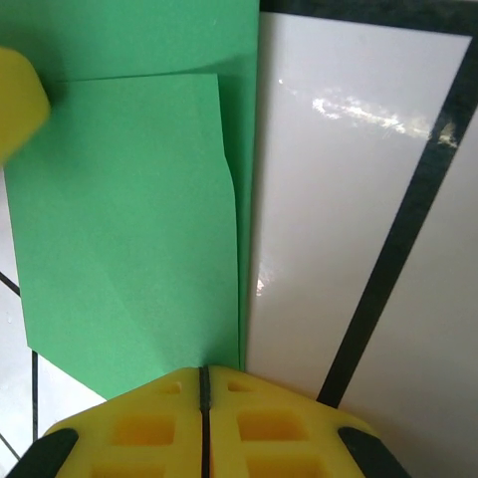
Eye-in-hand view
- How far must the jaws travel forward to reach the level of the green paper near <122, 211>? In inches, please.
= 0.8
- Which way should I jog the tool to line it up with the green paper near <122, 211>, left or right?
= left
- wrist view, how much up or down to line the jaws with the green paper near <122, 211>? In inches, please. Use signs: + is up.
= 1.4
